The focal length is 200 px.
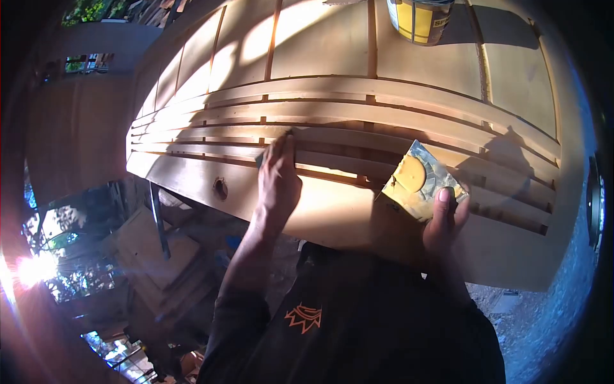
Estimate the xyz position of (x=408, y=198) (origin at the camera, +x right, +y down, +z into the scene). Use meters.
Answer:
(0.149, -0.002, 0.248)

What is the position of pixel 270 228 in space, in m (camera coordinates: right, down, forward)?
(-0.047, 0.042, 0.291)

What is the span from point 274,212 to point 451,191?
252mm

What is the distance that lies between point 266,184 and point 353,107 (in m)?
0.192

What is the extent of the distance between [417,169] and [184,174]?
63.6 centimetres

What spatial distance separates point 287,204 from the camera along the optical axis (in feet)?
0.998

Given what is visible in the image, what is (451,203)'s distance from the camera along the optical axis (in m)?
0.203

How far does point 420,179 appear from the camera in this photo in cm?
21.9

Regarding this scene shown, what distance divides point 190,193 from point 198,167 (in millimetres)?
105

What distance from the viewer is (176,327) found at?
158.1 cm

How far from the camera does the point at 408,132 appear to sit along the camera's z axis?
0.274 metres

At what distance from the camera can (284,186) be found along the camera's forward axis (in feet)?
0.976

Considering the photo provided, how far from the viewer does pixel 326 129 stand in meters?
0.336

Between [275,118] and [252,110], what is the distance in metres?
0.059

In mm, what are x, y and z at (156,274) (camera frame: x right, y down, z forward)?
(-1629, 834, 1653)

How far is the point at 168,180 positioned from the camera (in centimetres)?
62.8

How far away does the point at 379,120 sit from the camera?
0.284m

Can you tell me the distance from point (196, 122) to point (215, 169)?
177mm

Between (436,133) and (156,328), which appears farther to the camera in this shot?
(156,328)
